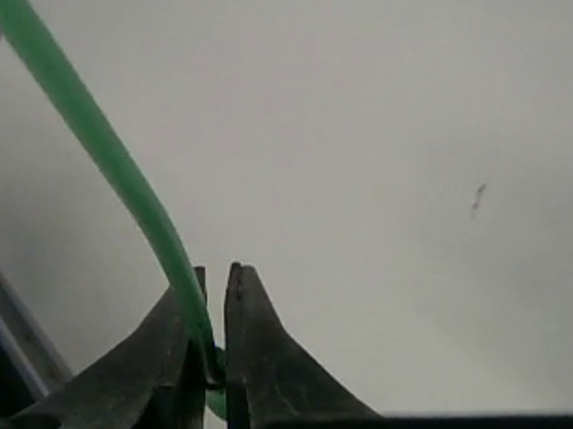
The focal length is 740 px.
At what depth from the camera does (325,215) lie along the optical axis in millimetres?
328

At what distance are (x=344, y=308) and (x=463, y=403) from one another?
0.063 metres

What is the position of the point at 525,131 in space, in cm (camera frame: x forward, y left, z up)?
(28.5, -9.1, 3.2)

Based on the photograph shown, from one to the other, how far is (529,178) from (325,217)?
0.089 meters

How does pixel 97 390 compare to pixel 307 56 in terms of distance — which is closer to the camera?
pixel 97 390

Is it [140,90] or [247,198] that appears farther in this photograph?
[140,90]

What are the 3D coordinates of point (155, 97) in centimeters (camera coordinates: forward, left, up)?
(42.8, 7.7, 6.8)

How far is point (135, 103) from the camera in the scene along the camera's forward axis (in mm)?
439

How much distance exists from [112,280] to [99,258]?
2.0 centimetres

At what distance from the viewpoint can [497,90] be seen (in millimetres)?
297

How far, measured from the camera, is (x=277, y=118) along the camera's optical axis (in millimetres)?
364

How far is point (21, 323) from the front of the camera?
43.9cm

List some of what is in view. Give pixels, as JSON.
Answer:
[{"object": "cable", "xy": [19, 17]}]

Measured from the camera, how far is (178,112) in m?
0.411

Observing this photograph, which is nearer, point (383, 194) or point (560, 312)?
point (560, 312)

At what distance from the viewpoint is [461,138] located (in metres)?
0.300

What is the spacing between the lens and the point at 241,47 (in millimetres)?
397
